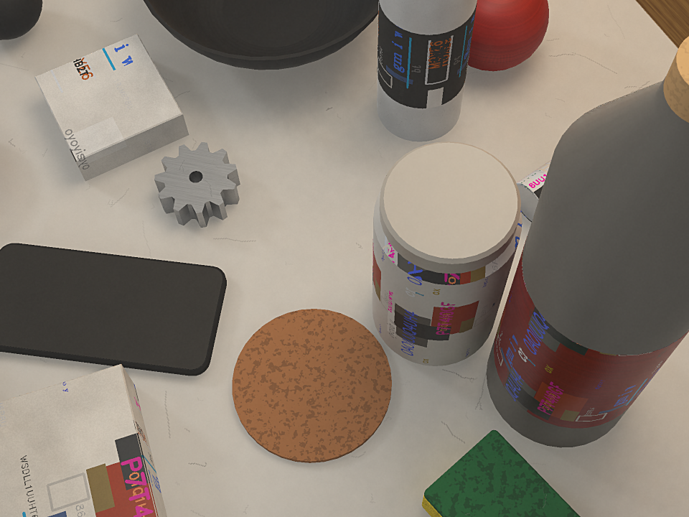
**Question:** Camera distance of the gear at x=197, y=184? Measure in m.
**Answer:** 0.646

**Question:** Camera distance of the phone at x=109, y=309? Measure in m.
**Answer:** 0.620

**Question:** Camera distance of point x=447, y=122? Measure in m.
**Answer:** 0.671

**Question:** Camera distance of the box at x=112, y=106? Measure in m.
**Answer:** 0.667

